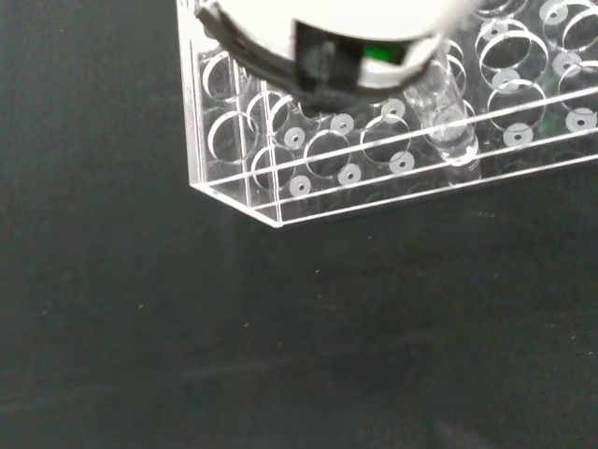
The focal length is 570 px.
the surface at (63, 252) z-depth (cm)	31
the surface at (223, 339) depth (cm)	27
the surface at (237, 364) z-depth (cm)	26
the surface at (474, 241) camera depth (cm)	24
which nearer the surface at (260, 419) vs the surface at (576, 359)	surface at (576, 359)
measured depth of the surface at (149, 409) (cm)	27
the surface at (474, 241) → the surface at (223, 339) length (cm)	12
